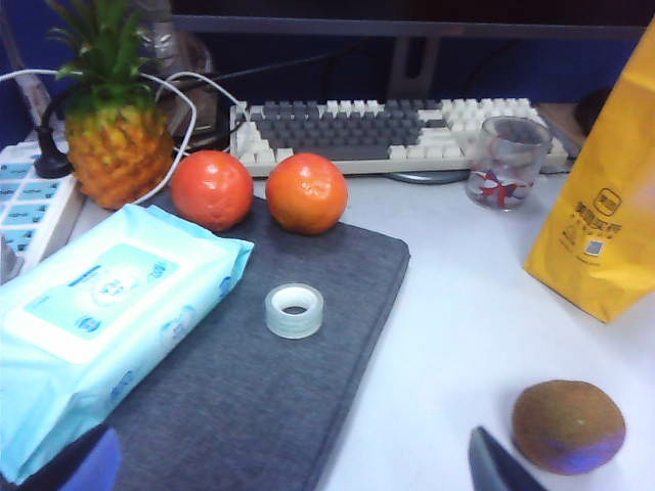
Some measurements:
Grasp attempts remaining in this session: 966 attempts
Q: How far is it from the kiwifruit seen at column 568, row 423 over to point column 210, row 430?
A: It comes to 0.22 m.
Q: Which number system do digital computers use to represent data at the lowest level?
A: The binary system
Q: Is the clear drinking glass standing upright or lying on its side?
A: Standing upright
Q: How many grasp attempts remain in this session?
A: There are 966 attempts remaining in this session.
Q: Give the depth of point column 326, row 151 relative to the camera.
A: It's 0.58 m away.
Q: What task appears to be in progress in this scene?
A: A gripper appears to be positioned to pick up or rearrange items on a desk.
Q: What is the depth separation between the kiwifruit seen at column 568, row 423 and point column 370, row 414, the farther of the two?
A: My estimate is 0.05 m.
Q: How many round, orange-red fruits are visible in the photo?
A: There are two round, orange-red fruits.
